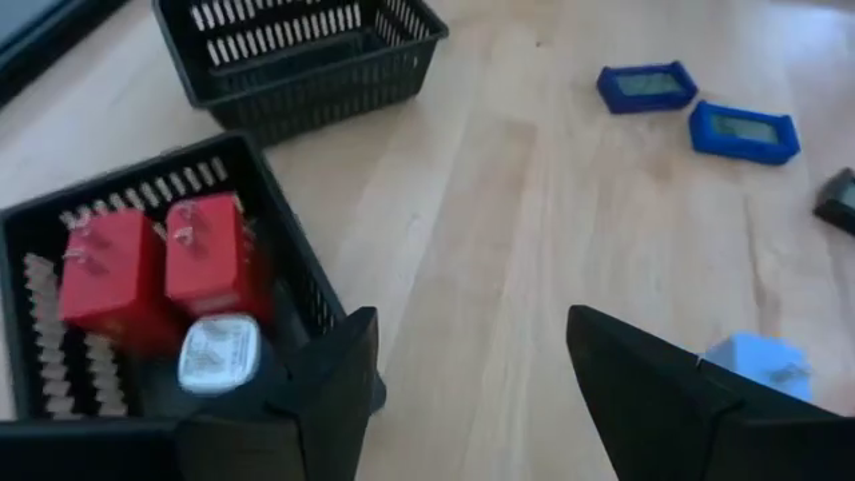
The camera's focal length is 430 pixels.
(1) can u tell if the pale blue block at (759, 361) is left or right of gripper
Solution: Right, judging by the image.
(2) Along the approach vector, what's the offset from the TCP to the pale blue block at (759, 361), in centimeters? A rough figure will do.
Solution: 4 centimeters.
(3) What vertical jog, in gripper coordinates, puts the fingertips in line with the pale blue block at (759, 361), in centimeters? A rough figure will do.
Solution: Move the gripper 4 centimeters down.
